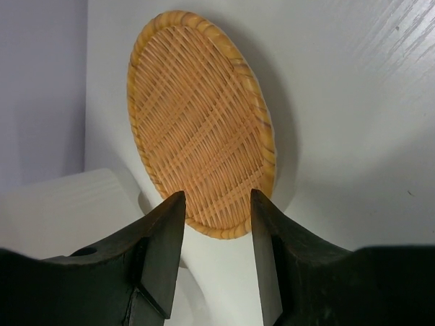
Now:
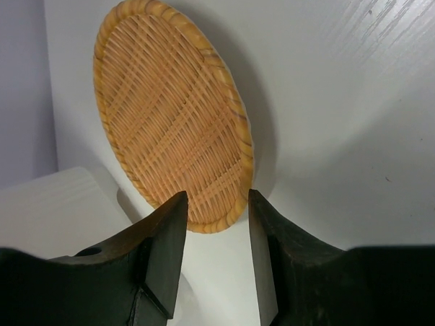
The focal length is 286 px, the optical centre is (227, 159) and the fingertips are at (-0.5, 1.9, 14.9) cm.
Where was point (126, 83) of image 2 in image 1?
[157, 89]
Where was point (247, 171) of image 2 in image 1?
[269, 177]
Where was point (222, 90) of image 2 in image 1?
[249, 98]
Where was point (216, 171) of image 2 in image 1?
[238, 177]
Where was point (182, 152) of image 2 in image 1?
[206, 158]
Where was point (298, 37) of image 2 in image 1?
[325, 51]
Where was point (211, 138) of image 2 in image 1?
[235, 144]
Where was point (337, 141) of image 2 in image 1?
[359, 152]
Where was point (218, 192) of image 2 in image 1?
[238, 199]
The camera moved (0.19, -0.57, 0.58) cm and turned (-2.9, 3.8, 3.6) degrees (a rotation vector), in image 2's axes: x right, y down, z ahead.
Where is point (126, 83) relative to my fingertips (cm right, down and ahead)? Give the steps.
Match in image 1: (157, 89)
Lens distortion: small
Without the rotation = (157, 89) rotated by (2.9, -3.8, -3.6) degrees = (131, 77)
Disparity in y = 77 - 83 = -6 px, too small to triangulate
Estimated depth ≈ 23.6 cm
Right of the camera = (x - centre x) * depth / focal length = (126 - 227) * 23.6 / 286 = -8.3 cm
Down from the camera = (y - centre y) * depth / focal length = (83 - 159) * 23.6 / 286 = -6.3 cm
From the fingertips = (right, down, depth) - fingertips = (-8.3, -6.3, 23.6) - (-0.5, 1.9, 14.9) = (-7.8, -8.2, 8.7) cm
Would closing now pinch that exact spot? no
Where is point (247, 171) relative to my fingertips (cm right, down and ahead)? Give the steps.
Match in image 1: (269, 177)
Lens distortion: small, but there's too little parallax to triangulate reliably
Estimated depth ≈ 16.6 cm
Right of the camera = (x - centre x) * depth / focal length = (247 - 227) * 16.6 / 286 = 1.2 cm
Down from the camera = (y - centre y) * depth / focal length = (171 - 159) * 16.6 / 286 = 0.7 cm
From the fingertips = (right, down, depth) - fingertips = (1.2, 0.7, 16.6) - (-0.5, 1.9, 14.9) = (1.7, -1.2, 1.7) cm
Would closing now pinch that exact spot? no
